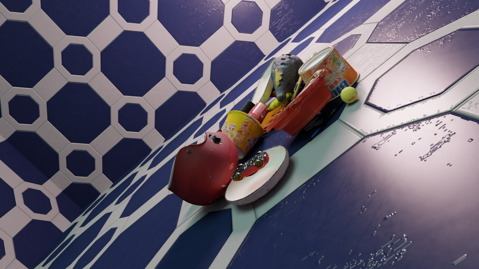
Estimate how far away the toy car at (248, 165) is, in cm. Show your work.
Endpoints: (232, 179), (268, 154)
Real span ≈ 10.4 cm
Span in the image = √((268 - 232)² + (179 - 154)²) = 44 px
Focal length ≈ 340 px
Depth = focal length · real span / span in the image = 340 · 10.4 / 44 = 80.4 cm
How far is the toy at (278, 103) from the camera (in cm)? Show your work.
Endpoints: (267, 109), (292, 93)
Real span ≈ 10.7 cm
Span in the image = √((292 - 267)² + (109 - 93)²) = 30 px
Depth = focal length · real span / span in the image = 340 · 10.7 / 30 = 121.3 cm
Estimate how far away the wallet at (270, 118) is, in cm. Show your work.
Endpoints: (285, 101), (264, 133)
Real span ≈ 13.1 cm
Span in the image = √((285 - 264)² + (133 - 101)²) = 38 px
Depth = focal length · real span / span in the image = 340 · 13.1 / 38 = 117.2 cm
